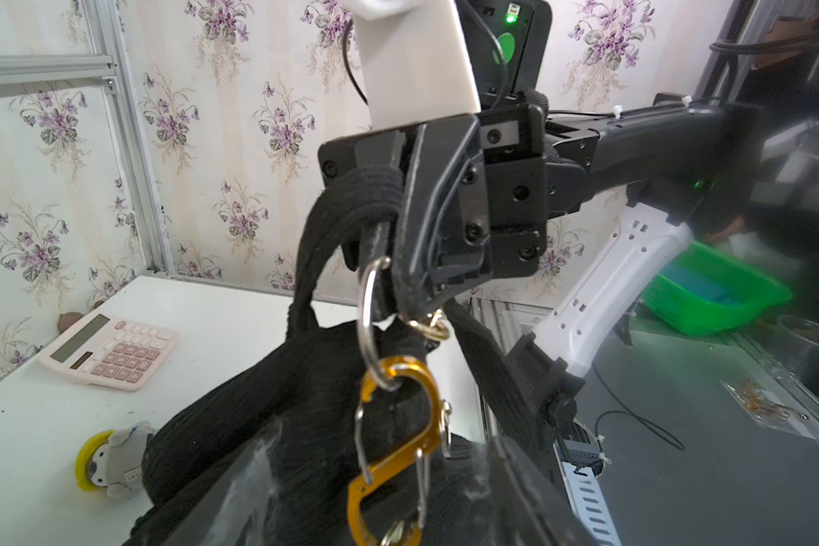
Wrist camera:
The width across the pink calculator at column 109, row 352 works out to 15 centimeters.
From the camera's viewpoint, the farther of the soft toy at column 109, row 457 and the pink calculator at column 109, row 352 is the pink calculator.
